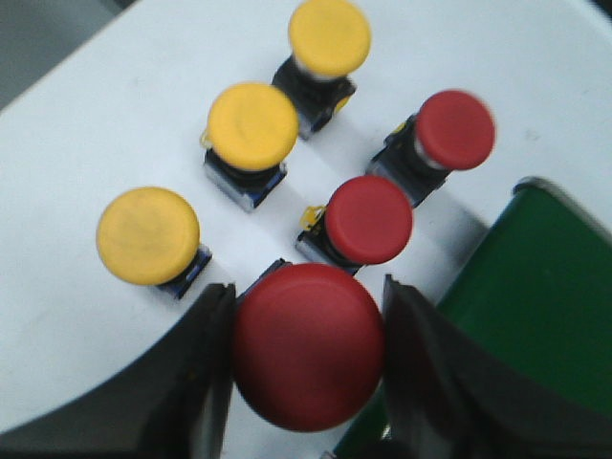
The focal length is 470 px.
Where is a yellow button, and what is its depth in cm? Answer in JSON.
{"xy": [147, 239], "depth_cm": 18.1}
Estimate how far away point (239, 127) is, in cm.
19.9
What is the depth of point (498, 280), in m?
0.209
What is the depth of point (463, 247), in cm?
28.6
